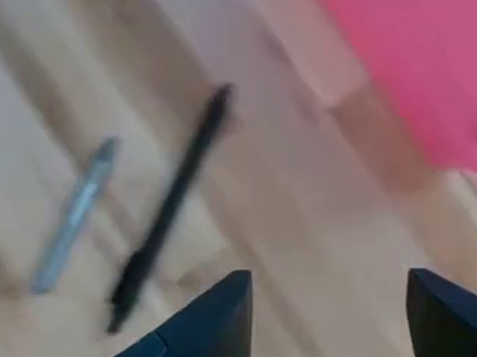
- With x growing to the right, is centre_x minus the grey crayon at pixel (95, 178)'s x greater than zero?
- Yes
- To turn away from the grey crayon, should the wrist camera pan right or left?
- Right
